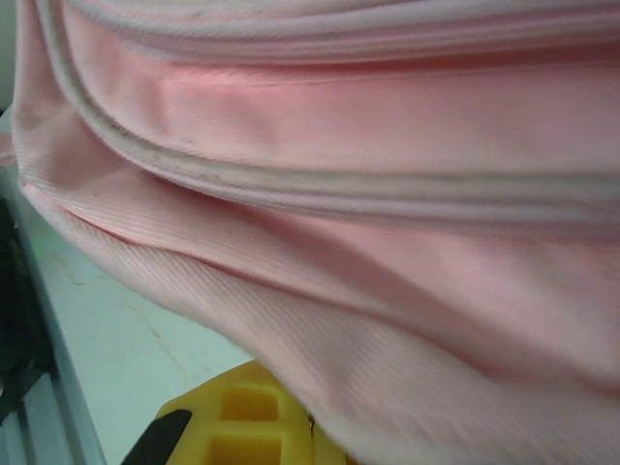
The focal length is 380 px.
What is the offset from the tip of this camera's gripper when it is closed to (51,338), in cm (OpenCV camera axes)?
(-15.8, 3.1, 13.7)

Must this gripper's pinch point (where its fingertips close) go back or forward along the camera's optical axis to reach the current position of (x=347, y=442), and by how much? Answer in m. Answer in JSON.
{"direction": "back", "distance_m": 0.037}

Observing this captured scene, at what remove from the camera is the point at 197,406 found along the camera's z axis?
65 millimetres

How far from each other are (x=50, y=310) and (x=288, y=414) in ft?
0.790

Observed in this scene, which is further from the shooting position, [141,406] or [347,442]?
[141,406]

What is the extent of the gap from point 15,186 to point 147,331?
24.6cm

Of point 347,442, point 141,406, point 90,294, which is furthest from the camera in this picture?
point 90,294

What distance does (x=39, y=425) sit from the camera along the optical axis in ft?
0.684

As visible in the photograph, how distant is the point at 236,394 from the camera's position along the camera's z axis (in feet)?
0.233

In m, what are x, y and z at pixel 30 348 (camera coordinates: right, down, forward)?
(-0.166, 0.069, 0.225)

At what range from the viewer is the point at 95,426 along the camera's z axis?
0.187 meters

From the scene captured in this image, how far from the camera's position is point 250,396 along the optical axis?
72mm

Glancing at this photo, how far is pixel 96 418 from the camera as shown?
0.189m

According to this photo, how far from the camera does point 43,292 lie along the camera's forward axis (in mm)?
254

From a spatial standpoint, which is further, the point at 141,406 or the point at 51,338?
the point at 51,338

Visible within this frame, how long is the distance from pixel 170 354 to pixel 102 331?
57mm

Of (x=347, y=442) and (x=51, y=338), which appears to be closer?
(x=347, y=442)

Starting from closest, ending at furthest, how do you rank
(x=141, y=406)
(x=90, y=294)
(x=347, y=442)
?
(x=347, y=442), (x=141, y=406), (x=90, y=294)

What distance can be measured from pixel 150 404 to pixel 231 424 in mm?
141

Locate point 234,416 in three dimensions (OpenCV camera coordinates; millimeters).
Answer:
(-14, 35, 72)

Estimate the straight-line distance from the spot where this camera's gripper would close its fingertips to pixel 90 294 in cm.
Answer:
18.7

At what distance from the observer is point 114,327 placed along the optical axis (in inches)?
8.12

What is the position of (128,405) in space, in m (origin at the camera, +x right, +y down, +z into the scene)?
(-0.087, 0.083, 0.182)

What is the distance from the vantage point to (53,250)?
26.5cm

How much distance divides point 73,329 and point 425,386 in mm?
225
